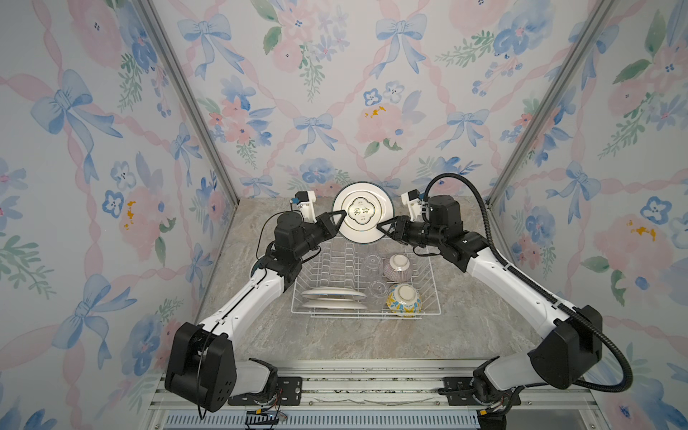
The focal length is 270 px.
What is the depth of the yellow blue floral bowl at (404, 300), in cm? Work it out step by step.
Real span: about 10.6 cm
Edge pixels: (404, 283), (404, 316)
Span in pixels = 316 - 283 = 33 px
Distance from the camera = focal length * real span / span in pixels = 270 * 10.6 / 33 = 86.7 cm
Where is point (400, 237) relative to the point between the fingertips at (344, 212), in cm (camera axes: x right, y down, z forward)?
14.2, 6.9, -10.3
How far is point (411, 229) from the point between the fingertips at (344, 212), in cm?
20.0
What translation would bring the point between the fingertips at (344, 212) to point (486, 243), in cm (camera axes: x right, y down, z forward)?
30.3, 7.7, -20.2
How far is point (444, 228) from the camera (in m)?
0.595
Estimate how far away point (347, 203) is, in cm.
76.5
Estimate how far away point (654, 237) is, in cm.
59.1
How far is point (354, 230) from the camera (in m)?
0.760
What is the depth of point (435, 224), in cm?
61.9
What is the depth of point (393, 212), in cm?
76.0
